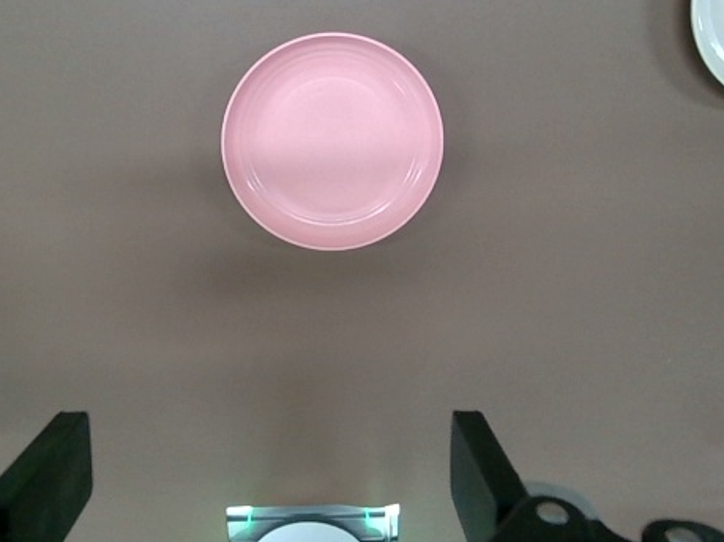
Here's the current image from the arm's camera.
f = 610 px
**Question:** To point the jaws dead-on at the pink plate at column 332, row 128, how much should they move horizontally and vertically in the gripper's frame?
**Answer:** right by 2.9 centimeters, up by 8.7 centimeters

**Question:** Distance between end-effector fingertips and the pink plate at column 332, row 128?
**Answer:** 41.9 centimeters

